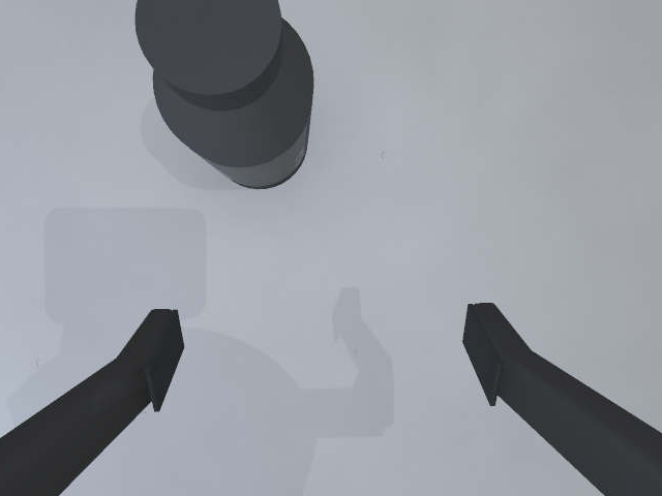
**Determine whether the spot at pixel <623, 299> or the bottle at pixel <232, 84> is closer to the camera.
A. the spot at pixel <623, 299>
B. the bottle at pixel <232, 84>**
B.

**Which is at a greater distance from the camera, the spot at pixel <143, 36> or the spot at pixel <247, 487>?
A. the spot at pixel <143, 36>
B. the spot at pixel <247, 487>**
B.

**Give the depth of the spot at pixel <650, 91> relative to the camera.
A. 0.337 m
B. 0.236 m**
B.

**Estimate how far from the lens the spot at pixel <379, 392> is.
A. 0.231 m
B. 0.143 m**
A.

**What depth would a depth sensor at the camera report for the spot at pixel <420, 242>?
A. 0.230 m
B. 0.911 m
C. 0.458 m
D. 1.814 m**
A.

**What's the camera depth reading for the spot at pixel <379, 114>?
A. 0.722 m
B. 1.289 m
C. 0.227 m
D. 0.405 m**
C.

